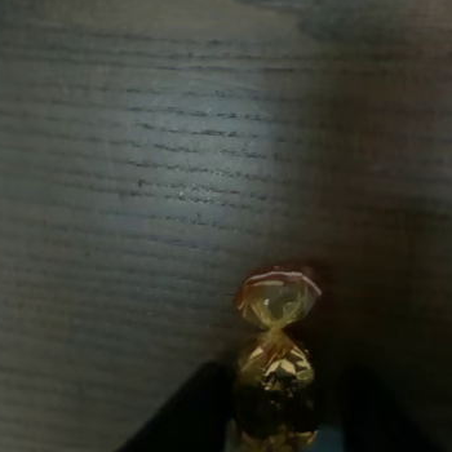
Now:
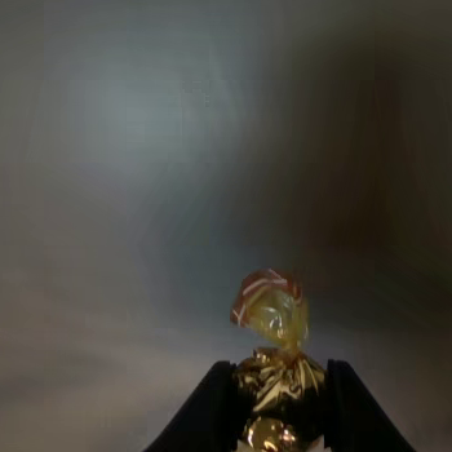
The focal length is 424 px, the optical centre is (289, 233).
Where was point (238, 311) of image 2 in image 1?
moved
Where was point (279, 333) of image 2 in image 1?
moved
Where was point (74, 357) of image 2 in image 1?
out of view
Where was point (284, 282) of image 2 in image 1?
moved
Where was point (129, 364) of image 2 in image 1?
out of view
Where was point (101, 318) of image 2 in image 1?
out of view
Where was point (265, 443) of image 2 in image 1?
moved
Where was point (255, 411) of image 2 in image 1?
moved
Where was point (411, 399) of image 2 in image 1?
on the gripper
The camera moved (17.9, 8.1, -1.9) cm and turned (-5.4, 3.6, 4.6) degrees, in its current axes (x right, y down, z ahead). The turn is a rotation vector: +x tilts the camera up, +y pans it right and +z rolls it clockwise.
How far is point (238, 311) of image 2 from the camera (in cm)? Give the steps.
Match in image 1: it moved, so can't triangulate
Estimated depth ≈ 9.5 cm
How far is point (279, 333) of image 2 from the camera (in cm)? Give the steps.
Match in image 1: it moved, so can't triangulate
Estimated depth ≈ 9.0 cm
